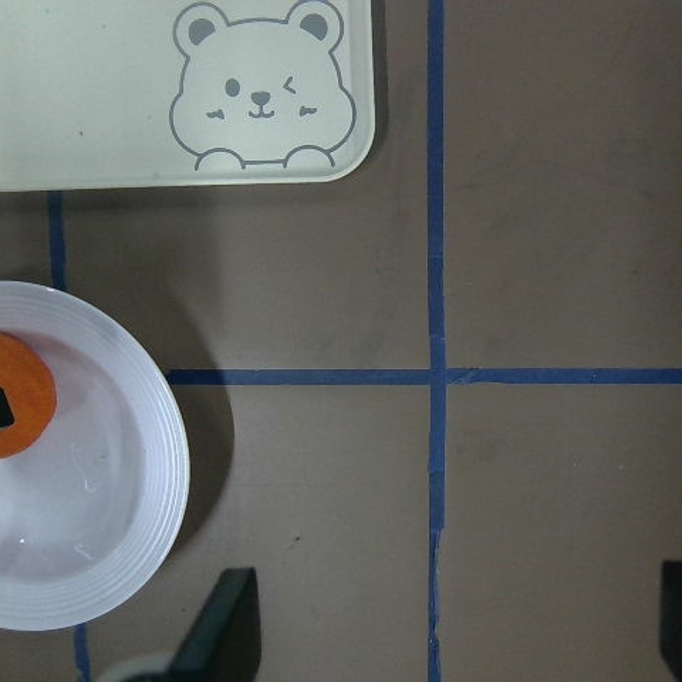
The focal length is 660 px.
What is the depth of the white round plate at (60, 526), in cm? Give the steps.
Real span: about 21.1 cm
Edge pixels: (68, 296), (68, 625)
Span in the image = 625 - 296 = 329 px
Depth = focal length * real span / span in the image = 660 * 21.1 / 329 = 42.3 cm
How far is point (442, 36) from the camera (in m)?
0.395
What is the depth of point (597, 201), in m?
0.402
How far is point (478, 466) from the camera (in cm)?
42.3
